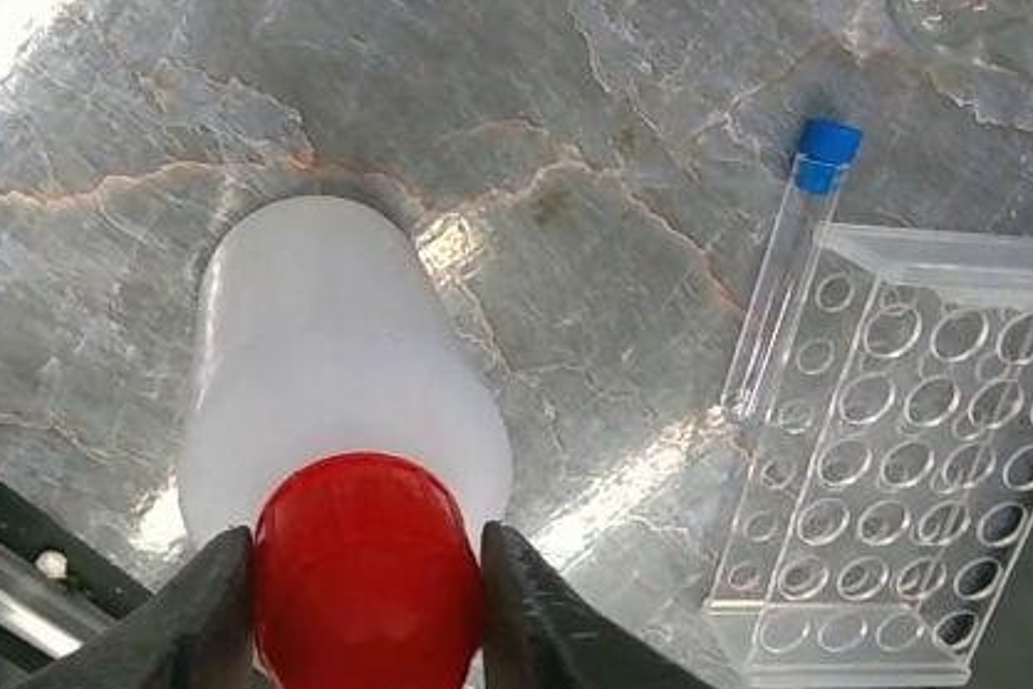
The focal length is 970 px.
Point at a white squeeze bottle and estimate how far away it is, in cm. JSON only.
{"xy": [345, 434], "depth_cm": 15.1}
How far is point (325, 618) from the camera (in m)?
0.125
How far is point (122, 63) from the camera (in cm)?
22.1
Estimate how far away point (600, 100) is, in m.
0.239
